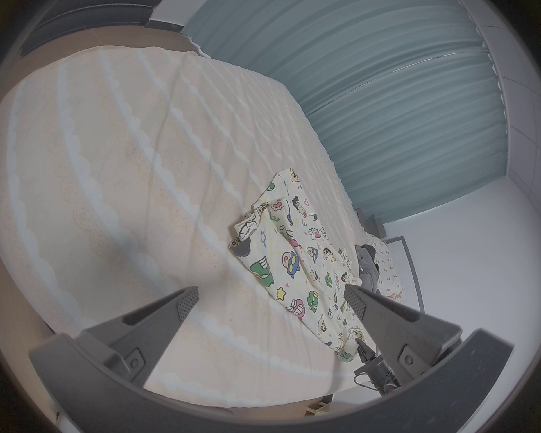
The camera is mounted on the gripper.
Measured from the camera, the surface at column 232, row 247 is 19 cm away.
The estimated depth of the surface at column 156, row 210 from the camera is 13 cm.
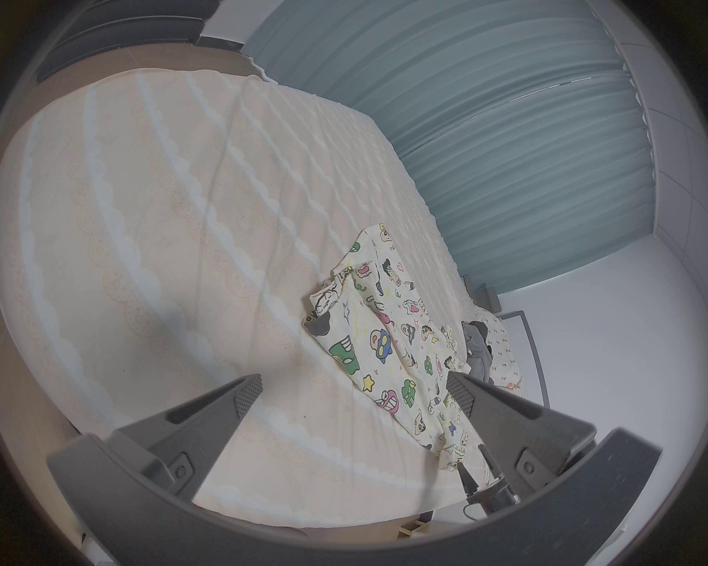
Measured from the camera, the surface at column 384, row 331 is 26 cm away.
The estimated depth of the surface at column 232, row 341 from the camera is 13 cm.
